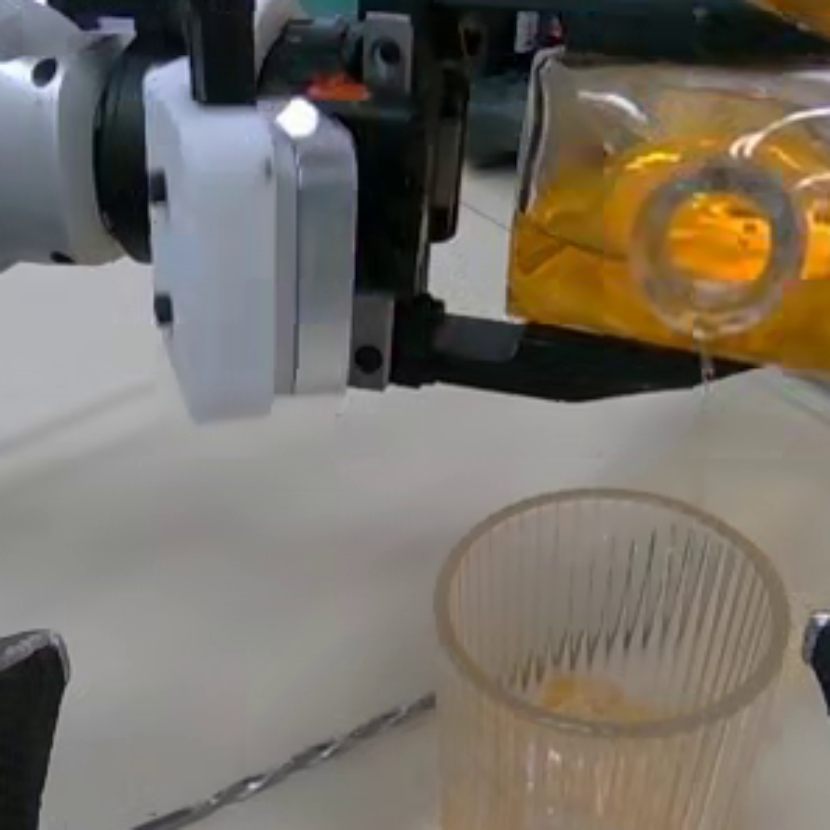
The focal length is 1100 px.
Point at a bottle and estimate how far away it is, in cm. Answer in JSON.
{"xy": [767, 216], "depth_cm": 19.6}
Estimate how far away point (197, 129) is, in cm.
18.9
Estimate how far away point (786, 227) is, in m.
0.196
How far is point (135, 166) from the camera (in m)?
0.223
